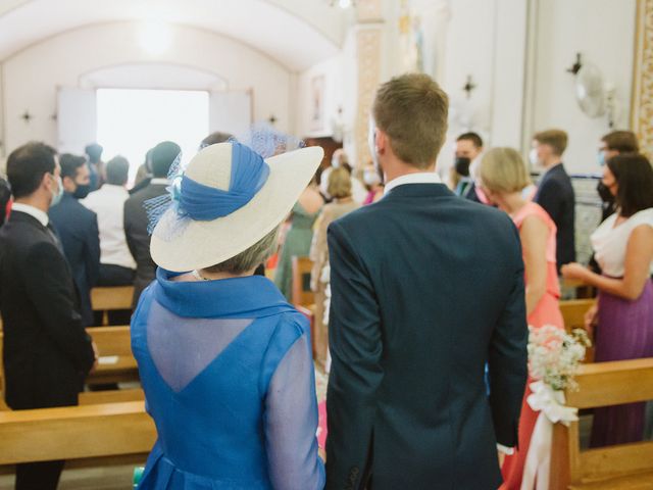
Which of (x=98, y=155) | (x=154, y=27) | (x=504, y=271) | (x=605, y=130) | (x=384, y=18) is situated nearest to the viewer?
(x=504, y=271)

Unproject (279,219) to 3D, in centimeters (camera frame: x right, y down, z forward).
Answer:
(-10, -5, 150)

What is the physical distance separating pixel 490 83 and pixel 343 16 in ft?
19.2

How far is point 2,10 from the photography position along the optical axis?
1264 cm

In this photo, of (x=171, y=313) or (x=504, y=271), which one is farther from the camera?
(x=504, y=271)

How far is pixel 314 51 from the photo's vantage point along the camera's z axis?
15070mm

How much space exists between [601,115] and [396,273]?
5407 millimetres

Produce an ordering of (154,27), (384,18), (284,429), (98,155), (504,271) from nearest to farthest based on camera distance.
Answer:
(284,429), (504,271), (98,155), (384,18), (154,27)

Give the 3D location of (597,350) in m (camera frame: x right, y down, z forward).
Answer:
(1.41, 0.55, 3.71)

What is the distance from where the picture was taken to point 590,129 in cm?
684

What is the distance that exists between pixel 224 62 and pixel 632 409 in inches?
589

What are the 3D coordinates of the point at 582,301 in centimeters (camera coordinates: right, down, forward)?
(164, 36, 459)

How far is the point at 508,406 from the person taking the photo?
2059 millimetres

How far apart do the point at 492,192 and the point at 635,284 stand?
809 millimetres

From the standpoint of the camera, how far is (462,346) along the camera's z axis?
6.28 ft

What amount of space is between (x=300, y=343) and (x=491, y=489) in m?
0.90

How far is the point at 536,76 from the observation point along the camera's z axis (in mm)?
7723

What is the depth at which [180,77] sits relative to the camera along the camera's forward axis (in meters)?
17.1

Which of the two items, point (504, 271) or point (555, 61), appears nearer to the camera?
point (504, 271)

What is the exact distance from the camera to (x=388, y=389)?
188 centimetres

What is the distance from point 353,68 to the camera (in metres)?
13.0

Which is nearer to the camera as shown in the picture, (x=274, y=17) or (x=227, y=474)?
(x=227, y=474)

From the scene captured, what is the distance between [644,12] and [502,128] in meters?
2.40
